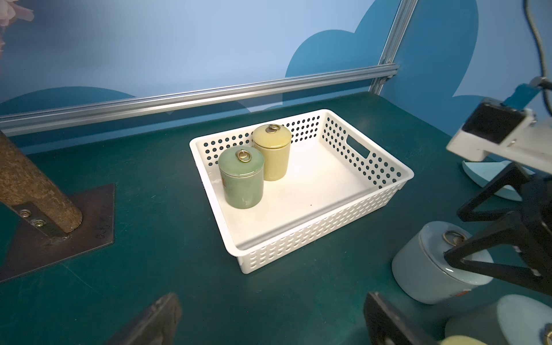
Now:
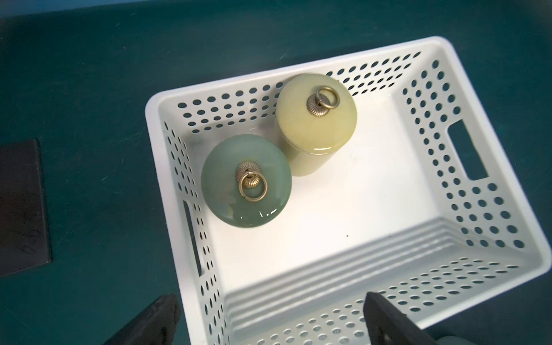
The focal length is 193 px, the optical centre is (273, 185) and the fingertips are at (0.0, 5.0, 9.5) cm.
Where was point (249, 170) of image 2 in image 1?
[242, 150]
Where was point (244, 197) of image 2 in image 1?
[240, 160]
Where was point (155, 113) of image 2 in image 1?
[194, 145]
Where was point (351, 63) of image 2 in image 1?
[285, 122]
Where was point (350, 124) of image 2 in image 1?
[288, 135]
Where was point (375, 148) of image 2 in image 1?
[316, 163]
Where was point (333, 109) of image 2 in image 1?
[277, 130]
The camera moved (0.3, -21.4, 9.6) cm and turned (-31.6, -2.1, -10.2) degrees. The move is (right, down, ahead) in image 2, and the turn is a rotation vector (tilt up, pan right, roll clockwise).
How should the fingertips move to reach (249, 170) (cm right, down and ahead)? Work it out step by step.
Match in image 1: (242, 150)
Lens distortion: small
Corrected for the turn = (242, 150) rotated by (31.6, 2.1, 10.2) degrees = (261, 6)
Parallax in y = 6 - 170 = -164 px
Pixels from centre = 6 - 185 = -179 px
Depth = (focal length * move down - pixels from centre * move ahead) / parallax = (193 * (-21.4) - (-179) * 9.6) / (-164) = (-4130.2 - (-1718.4)) / (-164) = -2411.8 / (-164) = 14.7 cm
Right of the camera = (x - centre x) * depth / focal length = (249 - 273) * 14.7 / 193 = -1.8 cm
Down from the camera = (y - centre y) * depth / focal length = (170 - 185) * 14.7 / 193 = -1.1 cm
From the fingertips = (right, down, depth) - fingertips = (-1.8, -1.1, 14.7) - (0.0, 5.0, 9.5) = (-1.8, -6.1, 5.2) cm
Between the fingers? no
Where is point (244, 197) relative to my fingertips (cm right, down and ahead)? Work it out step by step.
Match in image 1: (240, 160)
Lens distortion: small
Corrected for the turn = (240, 160) rotated by (31.6, 2.1, 10.2) degrees = (257, 23)
Parallax in y = 23 - 197 = -174 px
Pixels from centre = 23 - 185 = -162 px
Depth = (focal length * move down - pixels from centre * move ahead) / parallax = (193 * (-21.4) - (-162) * 9.6) / (-174) = (-4130.2 - (-1555.2)) / (-174) = -2575 / (-174) = 14.8 cm
Right of the camera = (x - centre x) * depth / focal length = (244 - 273) * 14.8 / 193 = -2.2 cm
Down from the camera = (y - centre y) * depth / focal length = (197 - 185) * 14.8 / 193 = 0.9 cm
From the fingertips = (right, down, depth) - fingertips = (-2.2, 0.9, 14.8) - (0.0, 5.0, 9.5) = (-2.2, -4.1, 5.3) cm
Between the fingers? no
